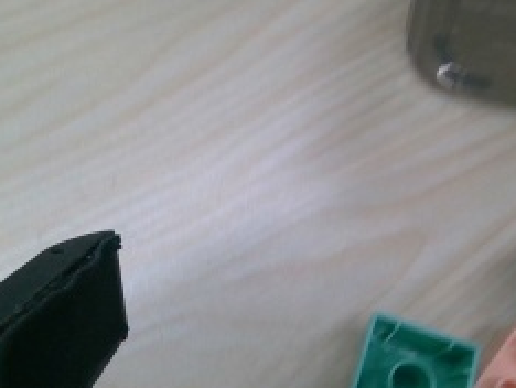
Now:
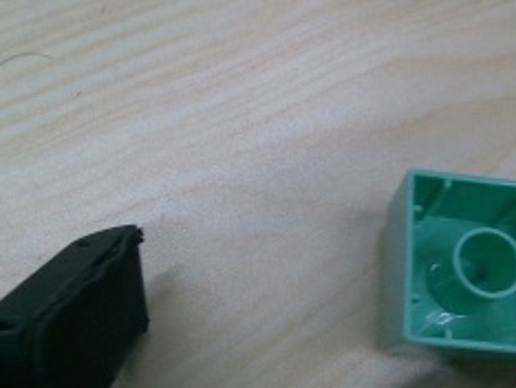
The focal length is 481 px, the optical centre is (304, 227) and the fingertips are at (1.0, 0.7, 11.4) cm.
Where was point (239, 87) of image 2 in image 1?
[213, 237]
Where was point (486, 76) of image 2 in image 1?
[387, 217]
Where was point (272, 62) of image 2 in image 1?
[235, 217]
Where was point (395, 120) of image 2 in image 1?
[321, 255]
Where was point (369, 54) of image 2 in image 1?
[303, 205]
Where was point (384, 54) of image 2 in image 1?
[314, 205]
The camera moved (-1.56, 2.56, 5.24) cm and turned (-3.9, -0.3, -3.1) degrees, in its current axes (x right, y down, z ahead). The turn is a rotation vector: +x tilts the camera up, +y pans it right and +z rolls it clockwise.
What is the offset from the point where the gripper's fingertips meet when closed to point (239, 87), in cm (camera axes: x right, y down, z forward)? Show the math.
Same point in image 1: (213, 237)
Lens distortion: small
Without the rotation = (213, 237) rotated by (3.9, 0.3, 3.1) degrees = (216, 199)
Shift in y = 199 - 87 = 112 px
Pixels from centre = 199 - 227 = -28 px
Depth = (focal length · move down - pixels from centre · move ahead) / shift = (481 · 2.56 - (-28) · 5.24) / 112 = (1231.36 - (-146.72)) / 112 = 1378.08 / 112 = 12.3 cm
Right of the camera = (x - centre x) · depth / focal length = (239 - 304) · 12.3 / 481 = -1.7 cm
Down from the camera = (y - centre y) · depth / focal length = (87 - 227) · 12.3 / 481 = -3.6 cm
Offset = (right, down, depth) - fingertips = (-1.7, -3.6, 12.3) - (1.0, 0.7, 11.4) = (-2.7, -4.3, 0.9) cm
Between the fingers? no
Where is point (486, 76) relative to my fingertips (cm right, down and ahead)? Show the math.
Same point in image 1: (387, 217)
Lens distortion: small
Without the rotation = (387, 217) rotated by (3.9, 0.3, 3.1) degrees = (391, 189)
Shift in y = 189 - 76 = 113 px
Pixels from centre = 189 - 227 = -38 px
Depth = (focal length · move down - pixels from centre · move ahead) / shift = (481 · 2.56 - (-38) · 5.24) / 113 = (1231.36 - (-199.12)) / 113 = 1430.48 / 113 = 12.7 cm
Right of the camera = (x - centre x) · depth / focal length = (486 - 304) · 12.7 / 481 = 4.8 cm
Down from the camera = (y - centre y) · depth / focal length = (76 - 227) · 12.7 / 481 = -4.0 cm
Offset = (right, down, depth) - fingertips = (4.8, -4.0, 12.7) - (1.0, 0.7, 11.4) = (3.8, -4.7, 1.3) cm
Between the fingers? no
